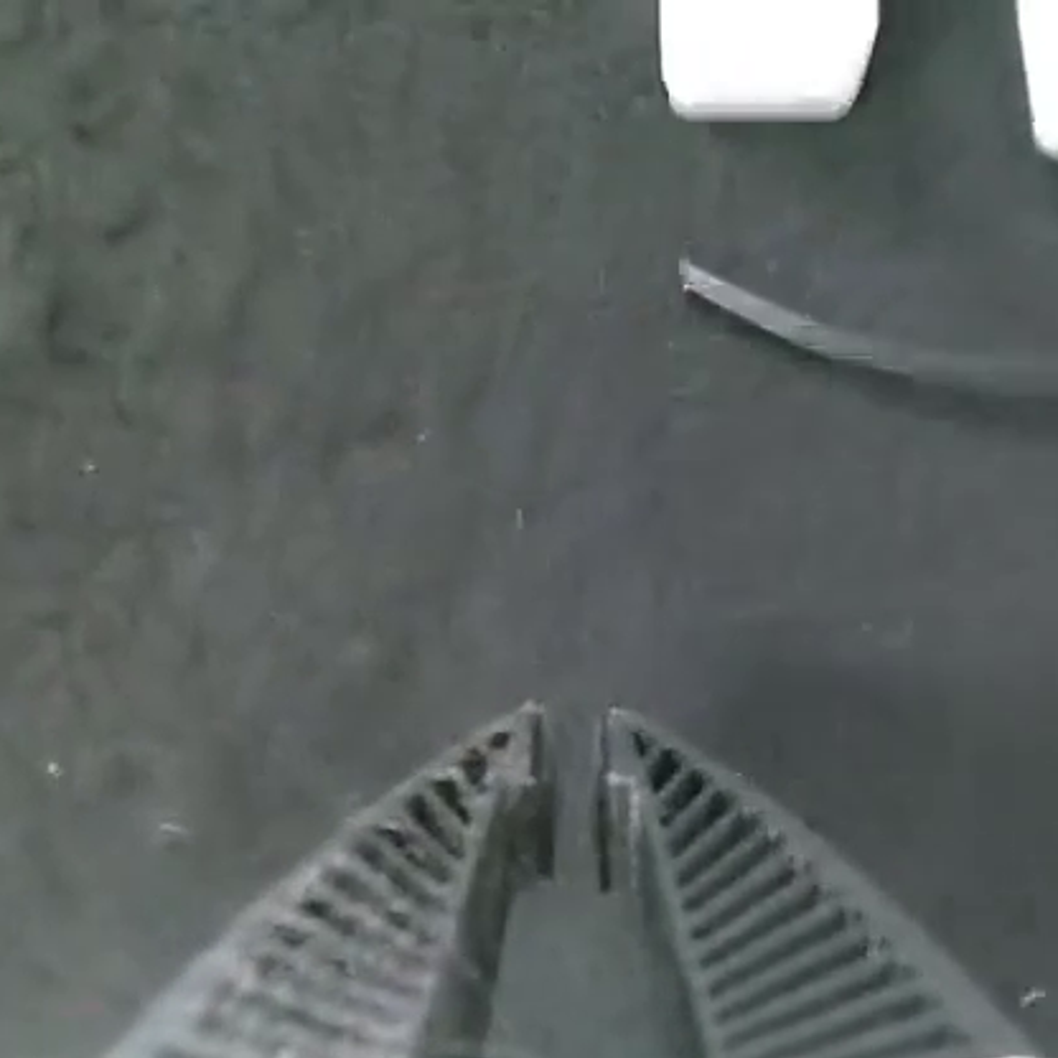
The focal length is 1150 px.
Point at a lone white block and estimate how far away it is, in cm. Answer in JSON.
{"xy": [766, 59], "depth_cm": 17.0}
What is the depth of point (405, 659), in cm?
15.6
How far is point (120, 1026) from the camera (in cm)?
14.6
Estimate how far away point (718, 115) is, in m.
0.176
